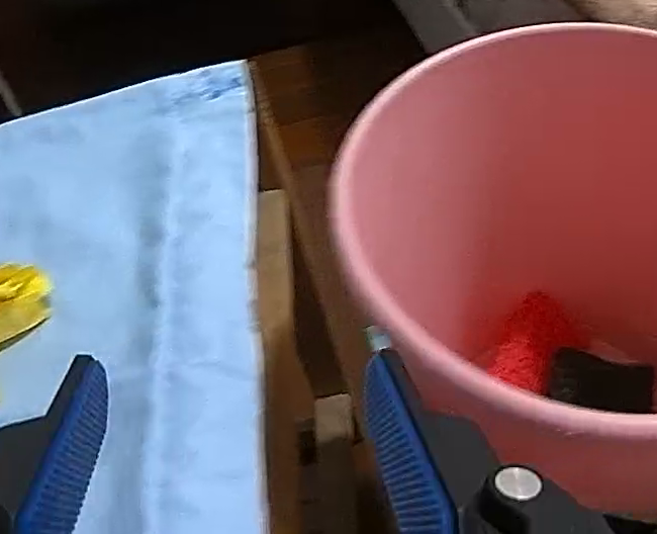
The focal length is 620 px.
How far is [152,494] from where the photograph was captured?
0.20m

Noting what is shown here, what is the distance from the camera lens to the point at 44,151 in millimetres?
363

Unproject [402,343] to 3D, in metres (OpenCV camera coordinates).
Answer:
(0.022, 0.023, 0.185)

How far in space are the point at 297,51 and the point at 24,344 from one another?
1212 millimetres

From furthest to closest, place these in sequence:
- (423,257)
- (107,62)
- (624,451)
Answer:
(107,62), (423,257), (624,451)

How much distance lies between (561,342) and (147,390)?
11.05 inches

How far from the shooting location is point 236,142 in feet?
1.07

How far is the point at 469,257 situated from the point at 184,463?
21.3 cm

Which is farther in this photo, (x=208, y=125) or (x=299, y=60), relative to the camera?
(x=299, y=60)

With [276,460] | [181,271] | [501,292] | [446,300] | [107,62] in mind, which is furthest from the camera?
[107,62]

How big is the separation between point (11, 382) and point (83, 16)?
1.19 metres

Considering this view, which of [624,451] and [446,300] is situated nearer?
[624,451]

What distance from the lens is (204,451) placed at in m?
0.21

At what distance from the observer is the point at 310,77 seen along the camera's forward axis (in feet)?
4.15

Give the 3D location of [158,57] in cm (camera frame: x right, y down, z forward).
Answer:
(-38.1, -47.6, 131.8)

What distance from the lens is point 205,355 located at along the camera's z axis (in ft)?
0.78

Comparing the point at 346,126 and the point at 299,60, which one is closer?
the point at 346,126

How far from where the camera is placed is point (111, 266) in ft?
0.95

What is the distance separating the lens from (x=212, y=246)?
0.28 meters

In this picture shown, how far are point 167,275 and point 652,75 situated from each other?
0.847ft

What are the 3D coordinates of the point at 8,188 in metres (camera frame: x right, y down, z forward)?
(-0.200, -0.047, 0.352)

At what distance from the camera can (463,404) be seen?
0.18m

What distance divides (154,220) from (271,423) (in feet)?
0.41
